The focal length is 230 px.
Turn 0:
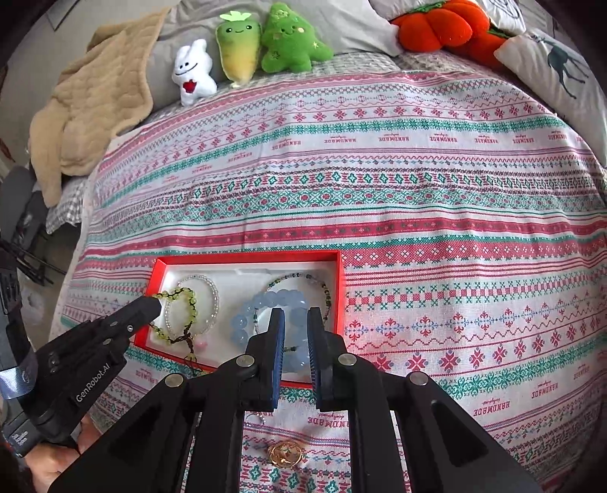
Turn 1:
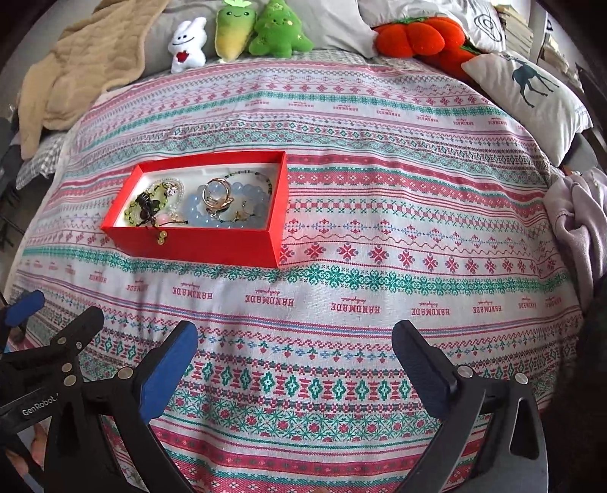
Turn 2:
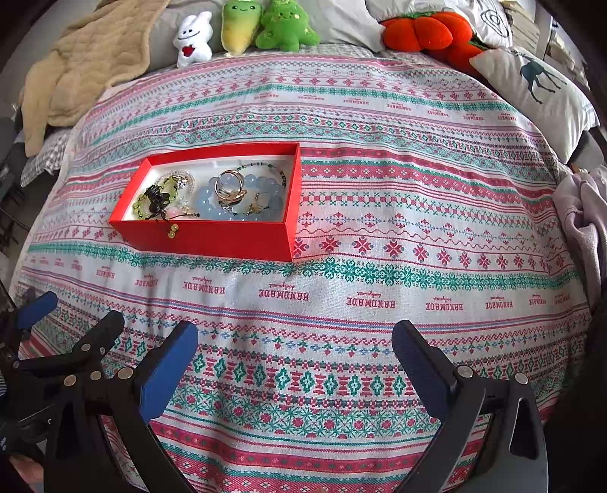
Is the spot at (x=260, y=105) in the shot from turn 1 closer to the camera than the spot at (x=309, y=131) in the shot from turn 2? no
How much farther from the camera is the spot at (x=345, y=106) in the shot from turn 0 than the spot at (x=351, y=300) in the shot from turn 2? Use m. 0.102 metres
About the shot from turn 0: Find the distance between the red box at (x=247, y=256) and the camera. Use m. approximately 0.186 metres
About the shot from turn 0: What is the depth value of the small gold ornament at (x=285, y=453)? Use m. approximately 0.147 metres
